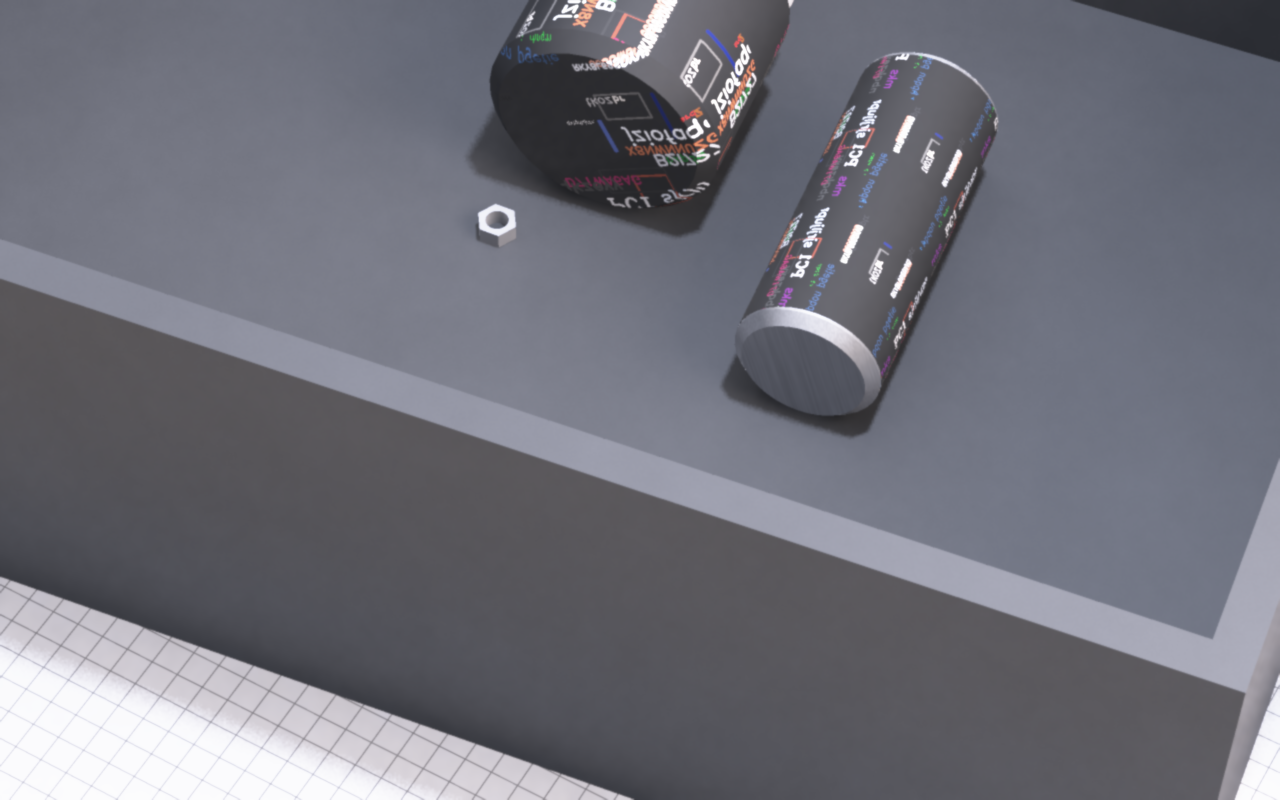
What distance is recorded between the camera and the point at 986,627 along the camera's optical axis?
107.2 centimetres

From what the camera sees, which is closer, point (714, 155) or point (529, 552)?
point (529, 552)

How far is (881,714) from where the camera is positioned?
1.127 metres

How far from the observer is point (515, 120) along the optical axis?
134.4 centimetres

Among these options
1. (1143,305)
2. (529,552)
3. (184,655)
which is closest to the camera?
(529,552)

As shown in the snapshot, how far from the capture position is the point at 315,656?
1230 mm

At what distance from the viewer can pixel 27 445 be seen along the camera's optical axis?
1.198m

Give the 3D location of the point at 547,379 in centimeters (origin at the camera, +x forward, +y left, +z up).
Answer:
(132.0, 3.2, 0.7)

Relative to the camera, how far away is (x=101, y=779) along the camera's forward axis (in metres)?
1.223

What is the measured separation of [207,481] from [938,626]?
0.241m

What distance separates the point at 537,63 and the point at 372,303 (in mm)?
104

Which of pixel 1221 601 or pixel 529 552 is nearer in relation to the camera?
pixel 529 552

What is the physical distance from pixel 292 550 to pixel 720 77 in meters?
0.248

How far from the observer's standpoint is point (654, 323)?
133.6 centimetres

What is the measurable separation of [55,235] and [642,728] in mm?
315

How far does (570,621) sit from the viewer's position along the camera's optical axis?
1154mm

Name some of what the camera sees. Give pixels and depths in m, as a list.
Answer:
- can [867,235]: 1.293 m

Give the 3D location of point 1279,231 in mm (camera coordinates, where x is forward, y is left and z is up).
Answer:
(1365, -230, 61)
